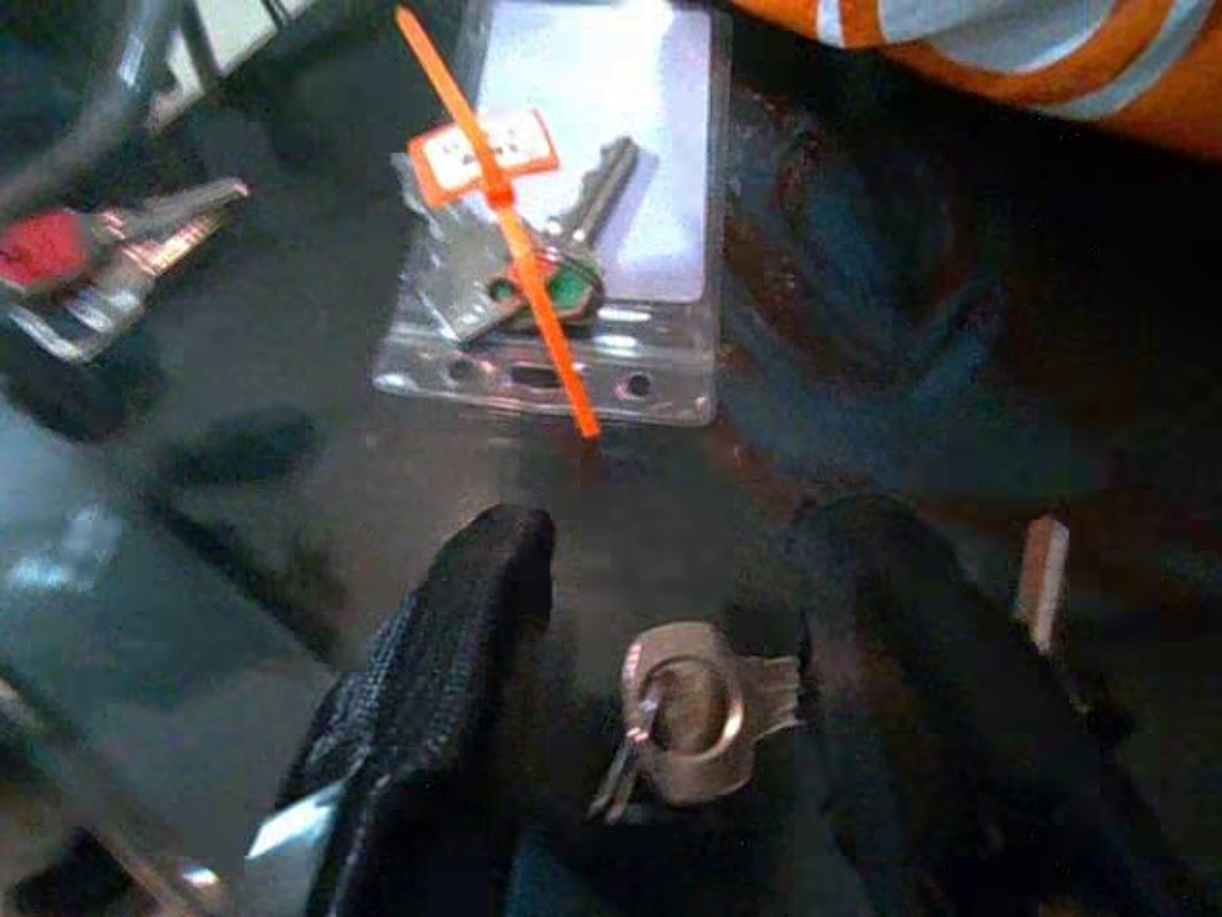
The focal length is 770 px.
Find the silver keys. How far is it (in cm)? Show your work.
Pixel: (692, 715)
Opposite edges: (686, 805), (724, 637)
Size in the image = √((724 - 686)² + (805 - 637)²) = 172 px
Real size ≈ 2.5 cm
Depth = focal length × real size / size in the image = 770 × 2.5 / 172 = 11.2 cm
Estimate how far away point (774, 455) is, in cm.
13.7
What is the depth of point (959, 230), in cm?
15.3
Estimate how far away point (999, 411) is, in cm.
13.9
